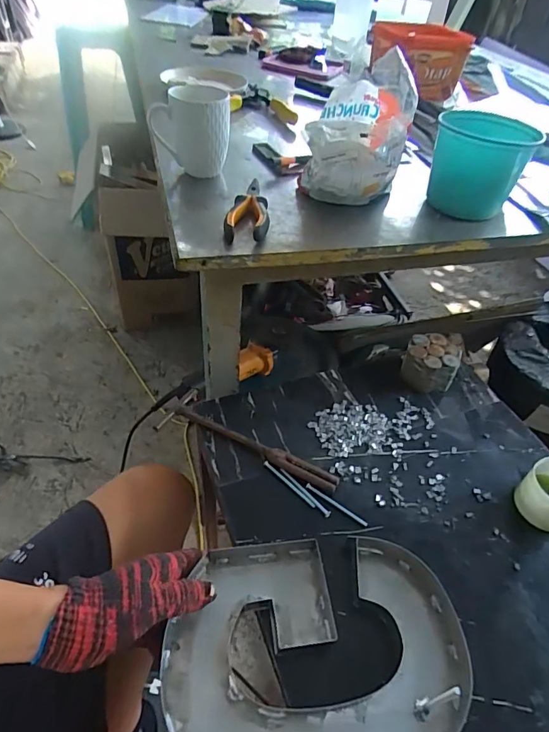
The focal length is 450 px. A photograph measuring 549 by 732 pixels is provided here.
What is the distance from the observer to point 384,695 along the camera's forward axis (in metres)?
0.378

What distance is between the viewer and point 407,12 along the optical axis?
143.4 cm

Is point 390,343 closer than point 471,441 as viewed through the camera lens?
No

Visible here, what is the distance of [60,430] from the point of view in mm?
1244

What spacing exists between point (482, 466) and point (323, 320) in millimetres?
832

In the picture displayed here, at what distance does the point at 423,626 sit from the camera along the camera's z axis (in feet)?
1.367

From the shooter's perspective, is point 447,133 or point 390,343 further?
point 390,343

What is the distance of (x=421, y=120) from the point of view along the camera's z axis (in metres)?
0.844

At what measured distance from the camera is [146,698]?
0.756 meters

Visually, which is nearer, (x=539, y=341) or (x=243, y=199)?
(x=243, y=199)

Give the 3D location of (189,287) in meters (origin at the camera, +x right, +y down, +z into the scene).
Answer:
(-0.263, -0.244, 1.406)

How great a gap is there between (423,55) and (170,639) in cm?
122.3

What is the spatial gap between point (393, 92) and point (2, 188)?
2.149m

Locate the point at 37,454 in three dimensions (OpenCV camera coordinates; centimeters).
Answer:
(-61.8, 23.2, 117.7)

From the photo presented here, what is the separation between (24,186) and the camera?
2125 mm

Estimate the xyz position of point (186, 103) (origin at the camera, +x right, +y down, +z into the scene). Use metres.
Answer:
(-0.112, -0.336, 0.581)

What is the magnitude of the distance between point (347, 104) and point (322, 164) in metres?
0.106

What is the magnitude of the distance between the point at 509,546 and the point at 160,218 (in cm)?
103.7

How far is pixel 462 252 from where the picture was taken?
0.623 m

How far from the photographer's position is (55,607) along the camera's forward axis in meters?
0.342

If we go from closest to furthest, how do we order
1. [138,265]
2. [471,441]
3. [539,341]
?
1. [471,441]
2. [539,341]
3. [138,265]

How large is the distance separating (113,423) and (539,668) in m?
1.106

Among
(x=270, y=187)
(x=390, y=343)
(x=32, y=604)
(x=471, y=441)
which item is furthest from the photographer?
(x=390, y=343)
